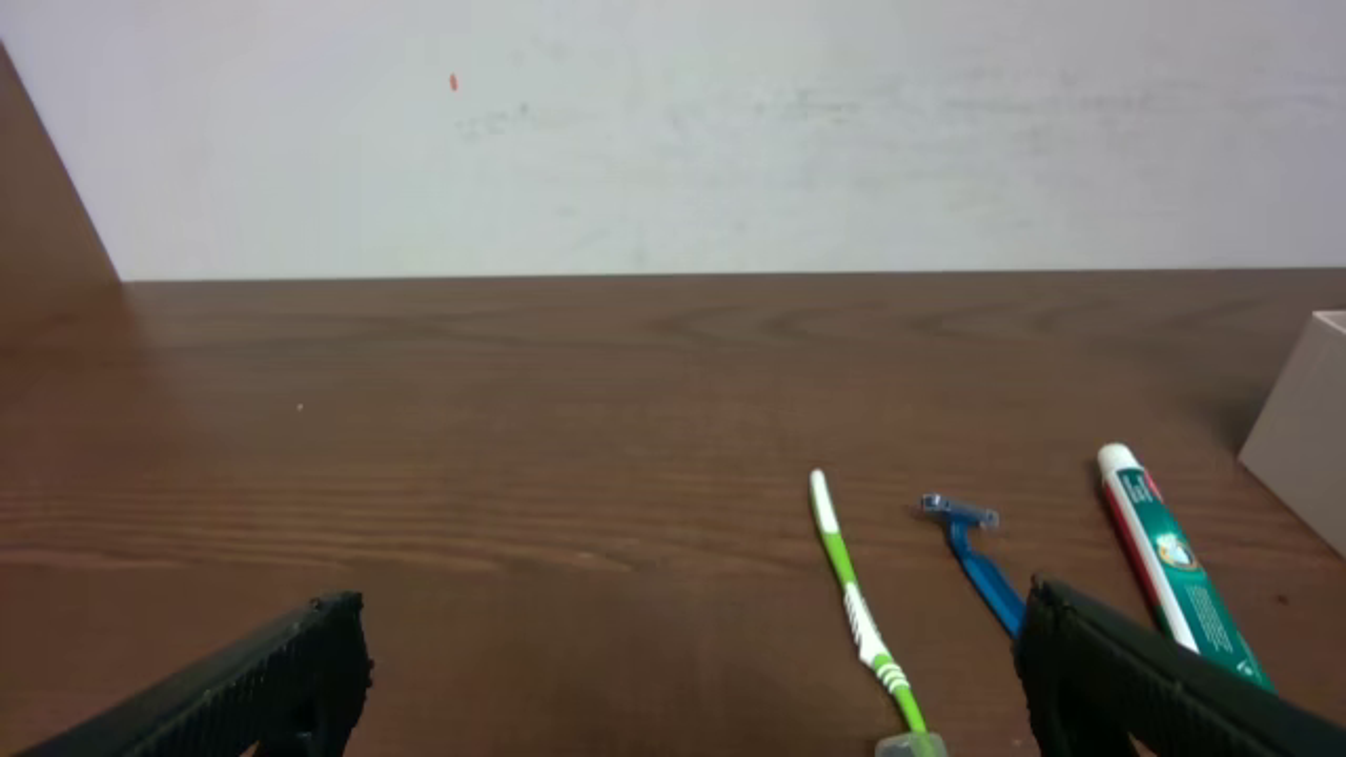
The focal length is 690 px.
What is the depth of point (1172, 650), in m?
0.071
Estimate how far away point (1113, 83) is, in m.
0.523
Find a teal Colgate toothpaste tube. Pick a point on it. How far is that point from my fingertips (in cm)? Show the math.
Where the fingertips would meet: at (670, 621), depth ≈ 9.5 cm
Teal Colgate toothpaste tube: at (1199, 623), depth ≈ 26.9 cm
Ahead = object depth − fingertip depth = 26.9 − 9.5 = 17.4 cm
Right of the fingertips ≈ 20.9 cm
Down from the fingertips ≈ 6.3 cm
Total distance = √(ahead² + right² + down²) = √(17.4² + 20.9² + 6.3²) = 27.9 cm
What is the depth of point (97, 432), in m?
0.433
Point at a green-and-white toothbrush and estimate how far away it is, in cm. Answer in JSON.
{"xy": [871, 650], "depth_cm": 27.1}
